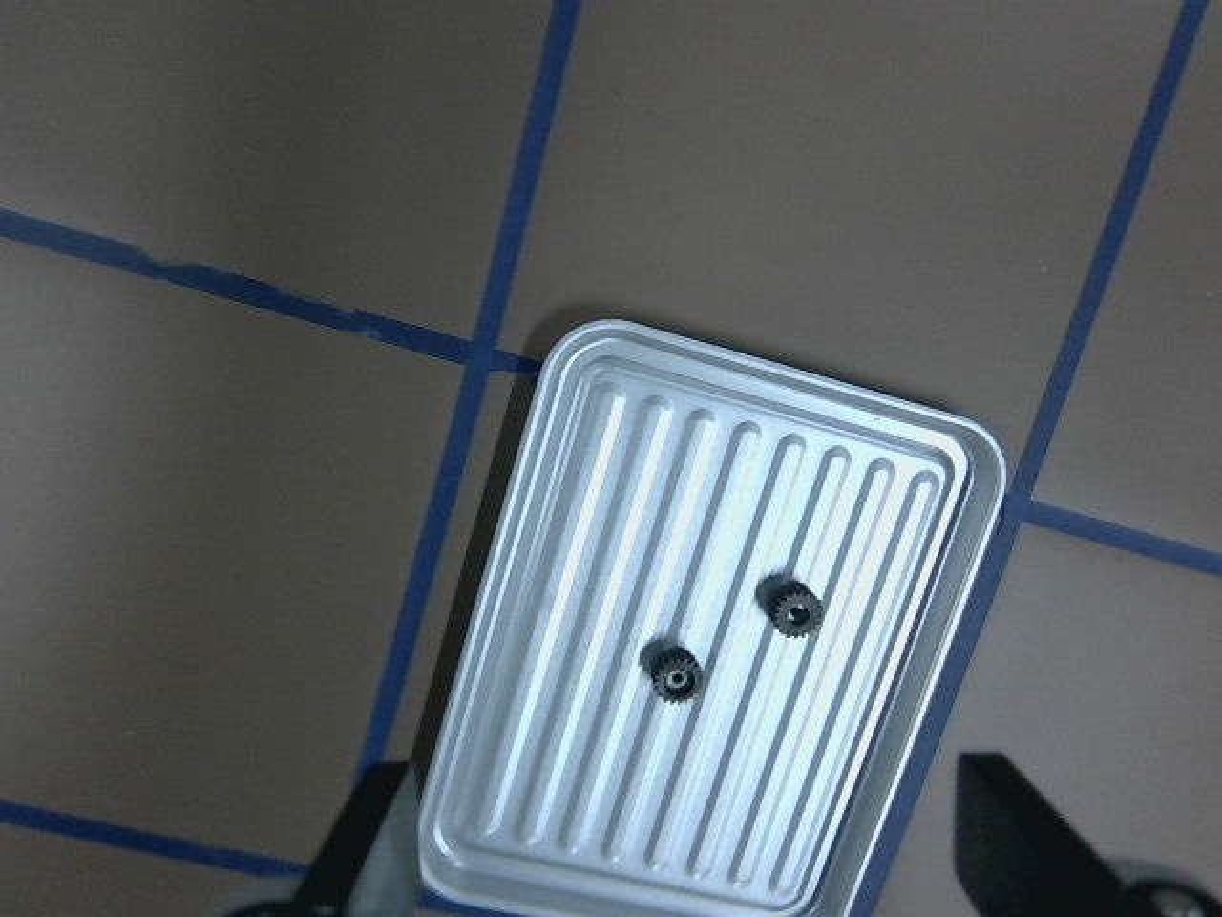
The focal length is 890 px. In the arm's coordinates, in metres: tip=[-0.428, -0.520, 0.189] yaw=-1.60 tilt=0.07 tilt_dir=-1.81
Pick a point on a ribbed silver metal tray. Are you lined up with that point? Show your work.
Ribbed silver metal tray: pixel (611, 478)
Going straight down, the gripper lands at: (607, 532)
Offset right in the picture ≈ 0.002 m
Offset up in the picture ≈ 0.023 m
Picture right, in the arm's axes = (cos(yaw), sin(yaw)) = (cos(-1.60), sin(-1.60)) = (-0.029, -1.000)
Picture up, in the arm's axes = (-sin(yaw), cos(yaw)) = (1.000, -0.029)
Move = offset right × picture right + offset up × picture up = 0.002 × (-0.029, -1.000) + 0.023 × (1.000, -0.029) = (0.023, -0.003) m
New position = tip + move = (-0.428, -0.520) + (0.023, -0.003) = (-0.405, -0.523) m
Distance to move = √(0.023² + (-0.003)²) = 0.023 m
Lined up (within 0.02 m)? 0.023 ≥ 0.02, so no
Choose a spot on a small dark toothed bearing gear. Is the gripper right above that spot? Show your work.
Small dark toothed bearing gear: pixel (674, 675)
Going straight down, the gripper lands at: (607, 532)
Offset right in the picture ≈ 0.028 m
Offset up in the picture ≈ -0.063 m
Picture right, in the arm's axes = (cos(yaw), sin(yaw)) = (cos(-1.60), sin(-1.60)) = (-0.029, -1.000)
Picture up, in the arm's axes = (-sin(yaw), cos(yaw)) = (1.000, -0.029)
Move = offset right × picture right + offset up × picture up = 0.028 × (-0.029, -1.000) + (-0.063) × (1.000, -0.029) = (-0.064, -0.026) m
New position = tip + move = (-0.428, -0.520) + (-0.064, -0.026) = (-0.492, -0.546) m
Distance to move = √((-0.064)² + (-0.026)²) = 0.069 m
Lined up (within 0.02 m)? 0.069 ≥ 0.02, so no
